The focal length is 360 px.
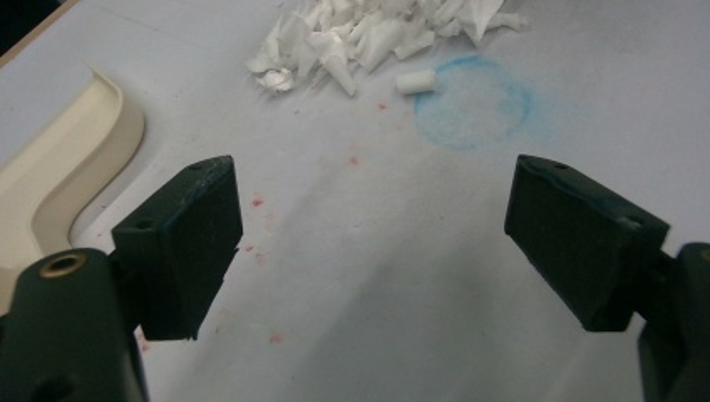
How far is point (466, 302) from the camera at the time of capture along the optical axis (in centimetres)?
11.4

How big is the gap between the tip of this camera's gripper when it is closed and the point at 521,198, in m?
0.041

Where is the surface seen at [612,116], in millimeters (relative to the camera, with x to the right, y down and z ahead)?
(91, -30, 128)

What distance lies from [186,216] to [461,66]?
13.2cm

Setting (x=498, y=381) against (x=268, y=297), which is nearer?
(x=498, y=381)

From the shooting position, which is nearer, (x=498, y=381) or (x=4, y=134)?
(x=498, y=381)

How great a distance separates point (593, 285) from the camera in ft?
0.240

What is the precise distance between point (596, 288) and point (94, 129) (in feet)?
0.863

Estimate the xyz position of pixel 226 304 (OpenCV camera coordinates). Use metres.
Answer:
(-0.049, 0.039, 0.139)

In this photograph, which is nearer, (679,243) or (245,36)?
(679,243)

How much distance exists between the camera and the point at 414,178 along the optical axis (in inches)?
5.52

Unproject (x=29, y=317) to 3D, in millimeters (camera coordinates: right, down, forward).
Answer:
(-50, 18, 55)

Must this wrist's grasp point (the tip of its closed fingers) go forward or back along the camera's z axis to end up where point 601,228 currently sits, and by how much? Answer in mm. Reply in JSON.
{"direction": "back", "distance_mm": 38}

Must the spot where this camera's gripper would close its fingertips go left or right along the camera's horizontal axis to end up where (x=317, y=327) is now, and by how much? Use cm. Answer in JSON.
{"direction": "left", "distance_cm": 1.8}

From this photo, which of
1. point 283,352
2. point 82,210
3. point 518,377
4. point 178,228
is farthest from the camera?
point 82,210

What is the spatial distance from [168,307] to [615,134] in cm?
14.4

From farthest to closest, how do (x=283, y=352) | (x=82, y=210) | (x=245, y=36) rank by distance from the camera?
(x=245, y=36) → (x=82, y=210) → (x=283, y=352)

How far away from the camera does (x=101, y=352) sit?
4.9 cm

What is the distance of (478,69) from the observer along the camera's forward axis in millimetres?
155

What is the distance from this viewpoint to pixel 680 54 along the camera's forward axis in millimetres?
131

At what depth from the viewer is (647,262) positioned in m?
0.067

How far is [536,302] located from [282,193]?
104mm

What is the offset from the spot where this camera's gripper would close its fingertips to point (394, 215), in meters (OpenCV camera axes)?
(0.010, 0.010, 0.028)

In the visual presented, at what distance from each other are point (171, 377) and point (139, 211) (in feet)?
0.288

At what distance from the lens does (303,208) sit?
0.490 feet

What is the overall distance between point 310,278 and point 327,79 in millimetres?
101

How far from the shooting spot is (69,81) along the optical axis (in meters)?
0.269
